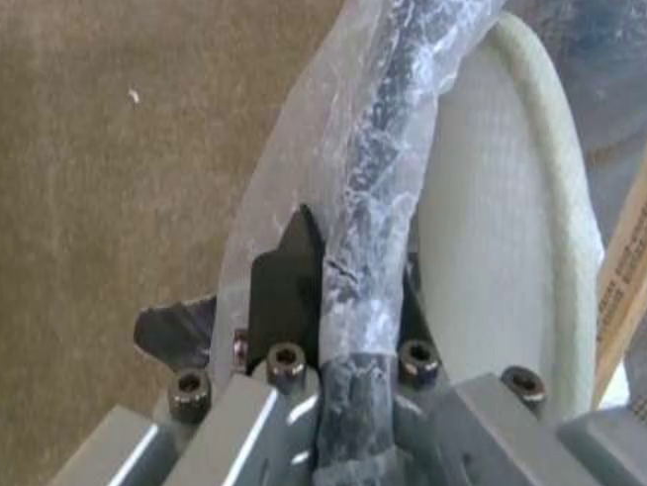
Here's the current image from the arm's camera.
- What's the 3D distance point <113, 38> to point <90, 117> in centimetres? A rough figure will do. Number only.
= 9
- Is it point <91, 46> or point <119, 173> that's closer to the camera?
= point <119, 173>
- How far does the camera sit from point <147, 149> in centimetres? A rough figure will do. Number only.
= 47
- What distance is point <285, 66> from the camera at in centimetres? A rough figure will do. Number only.
= 54
- I want to know how far point <119, 173> is from point <147, 149>. Measure in centimetres. A rough figure will do. Number only.
= 3
